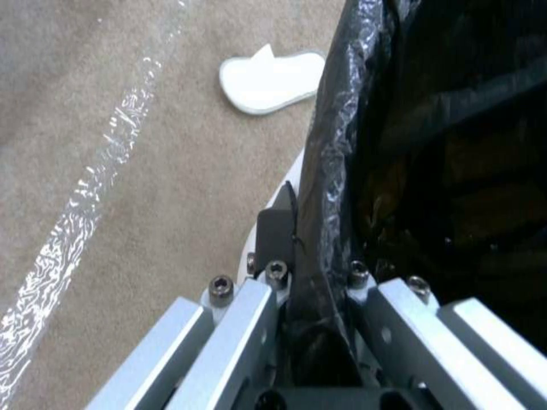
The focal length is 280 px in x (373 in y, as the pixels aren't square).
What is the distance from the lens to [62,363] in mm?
353

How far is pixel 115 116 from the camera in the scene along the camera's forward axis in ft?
1.556

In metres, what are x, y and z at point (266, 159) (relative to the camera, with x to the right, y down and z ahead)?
(-0.014, -0.069, 0.563)

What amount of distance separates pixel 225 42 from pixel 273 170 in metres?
0.243

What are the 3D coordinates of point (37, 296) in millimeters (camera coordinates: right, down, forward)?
(-312, 92, 364)

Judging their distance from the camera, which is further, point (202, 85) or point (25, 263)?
point (202, 85)

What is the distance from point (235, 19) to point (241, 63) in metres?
0.119

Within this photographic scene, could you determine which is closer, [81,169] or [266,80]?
[81,169]

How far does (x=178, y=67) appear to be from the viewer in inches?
21.50

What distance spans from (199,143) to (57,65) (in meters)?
0.248

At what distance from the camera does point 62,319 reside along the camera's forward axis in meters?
0.367

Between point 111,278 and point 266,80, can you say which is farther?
point 266,80

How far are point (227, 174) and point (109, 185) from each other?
0.193 m

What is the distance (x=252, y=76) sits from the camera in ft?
1.845

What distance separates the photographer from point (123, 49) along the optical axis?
0.515 m

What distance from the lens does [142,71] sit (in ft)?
1.692

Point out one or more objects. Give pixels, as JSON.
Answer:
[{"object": "black bag", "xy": [365, 142]}]

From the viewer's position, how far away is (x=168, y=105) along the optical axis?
1.692 ft
